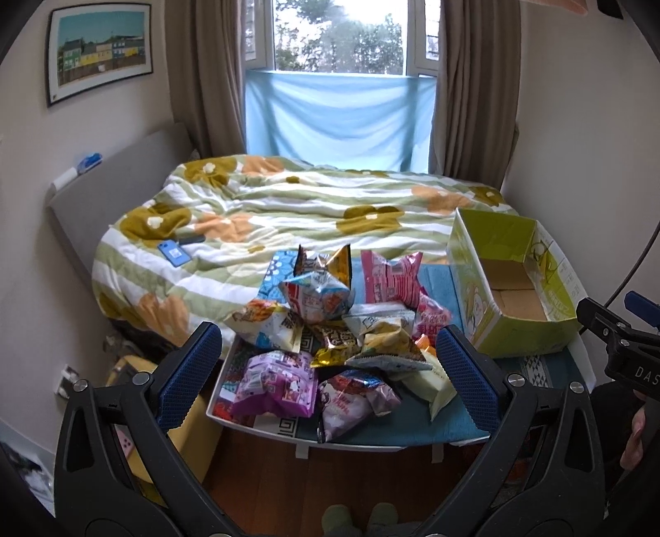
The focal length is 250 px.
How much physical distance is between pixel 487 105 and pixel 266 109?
131.4 cm

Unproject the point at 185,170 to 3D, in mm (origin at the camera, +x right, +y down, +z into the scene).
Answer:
(-687, -397, 1029)

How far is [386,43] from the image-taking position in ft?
3.488

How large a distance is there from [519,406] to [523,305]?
0.496 metres

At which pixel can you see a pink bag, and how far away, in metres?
(390,279), 0.409 metres

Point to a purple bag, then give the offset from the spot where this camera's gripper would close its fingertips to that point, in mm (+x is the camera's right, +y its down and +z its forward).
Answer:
(274, 384), offset (-63, 116, 131)

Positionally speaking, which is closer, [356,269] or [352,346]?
[352,346]

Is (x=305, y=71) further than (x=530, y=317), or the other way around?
(x=305, y=71)

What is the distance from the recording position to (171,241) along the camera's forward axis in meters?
0.809

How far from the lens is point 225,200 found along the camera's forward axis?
1083 mm

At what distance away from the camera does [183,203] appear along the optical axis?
2.975 feet

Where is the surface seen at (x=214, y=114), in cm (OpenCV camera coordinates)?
(-65.7, -79.3, 118.4)

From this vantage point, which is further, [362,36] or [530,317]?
[362,36]

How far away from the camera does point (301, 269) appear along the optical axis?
44.3 cm

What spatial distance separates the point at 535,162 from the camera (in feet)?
3.013

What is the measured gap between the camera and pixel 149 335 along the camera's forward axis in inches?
32.53

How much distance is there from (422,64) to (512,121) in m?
0.617

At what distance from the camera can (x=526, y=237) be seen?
473 millimetres

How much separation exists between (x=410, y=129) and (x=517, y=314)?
1303 millimetres
